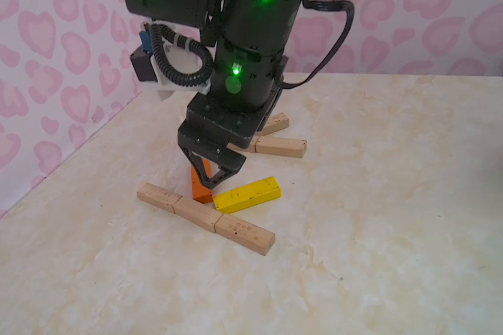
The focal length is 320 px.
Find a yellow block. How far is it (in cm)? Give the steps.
Pixel: (262, 191)
Edges: (214, 206), (278, 186)
Size in the image = √((278 - 214)² + (206 - 186)²) = 67 px
True size ≈ 9.1 cm
Distance = focal length · true size / size in the image = 320 · 9.1 / 67 = 43.5 cm
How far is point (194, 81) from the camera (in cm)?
27.7
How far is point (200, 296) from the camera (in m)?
0.37
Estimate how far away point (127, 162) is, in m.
0.58
